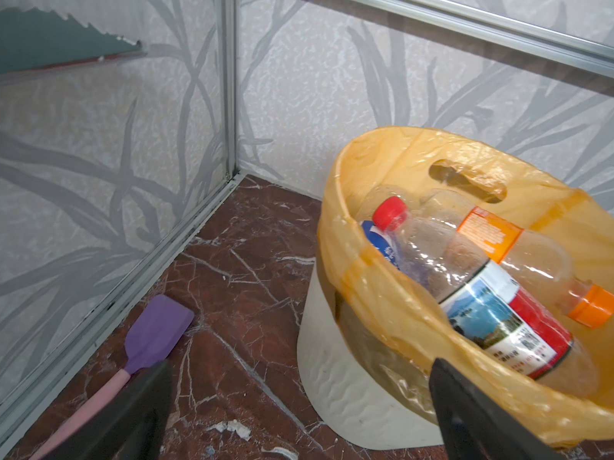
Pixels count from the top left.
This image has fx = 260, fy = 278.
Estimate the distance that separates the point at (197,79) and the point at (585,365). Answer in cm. 61.3 cm
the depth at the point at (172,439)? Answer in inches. 12.1 in
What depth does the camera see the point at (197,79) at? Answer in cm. 48.9 cm
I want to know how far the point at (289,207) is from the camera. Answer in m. 0.619 m
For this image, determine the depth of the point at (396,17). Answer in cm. 43.0 cm
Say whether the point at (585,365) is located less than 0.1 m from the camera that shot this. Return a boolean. False
